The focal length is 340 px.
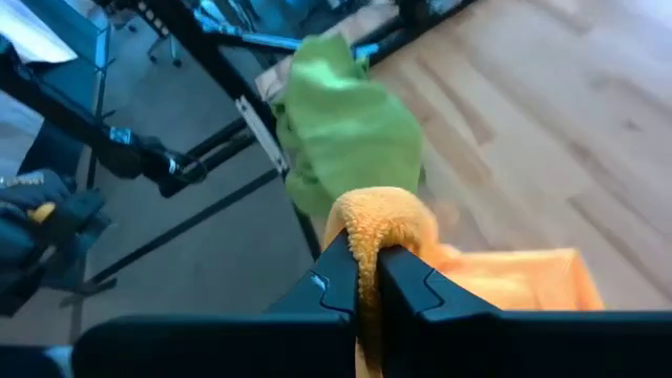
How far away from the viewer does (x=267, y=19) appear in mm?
2502

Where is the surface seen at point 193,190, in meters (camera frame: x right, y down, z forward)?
(-0.895, 0.021, 2.170)

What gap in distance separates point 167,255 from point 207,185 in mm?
475

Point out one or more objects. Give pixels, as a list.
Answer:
- orange towel (370, 215)

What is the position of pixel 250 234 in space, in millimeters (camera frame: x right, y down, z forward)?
(-447, 252, 1821)

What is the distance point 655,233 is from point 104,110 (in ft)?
12.13

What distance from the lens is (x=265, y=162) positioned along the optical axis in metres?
2.03

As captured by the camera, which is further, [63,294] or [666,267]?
[63,294]

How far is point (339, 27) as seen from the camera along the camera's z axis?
2.570 feet

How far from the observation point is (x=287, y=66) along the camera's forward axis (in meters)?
0.79

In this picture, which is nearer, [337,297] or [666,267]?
[337,297]

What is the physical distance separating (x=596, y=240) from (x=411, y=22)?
0.49 meters

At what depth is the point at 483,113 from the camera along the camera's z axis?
536 mm

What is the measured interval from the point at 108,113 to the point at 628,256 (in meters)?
3.57

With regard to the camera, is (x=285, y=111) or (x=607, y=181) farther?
(x=285, y=111)

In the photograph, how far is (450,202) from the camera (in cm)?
49.1

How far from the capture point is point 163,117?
258.5 cm

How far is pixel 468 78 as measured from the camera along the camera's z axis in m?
0.58
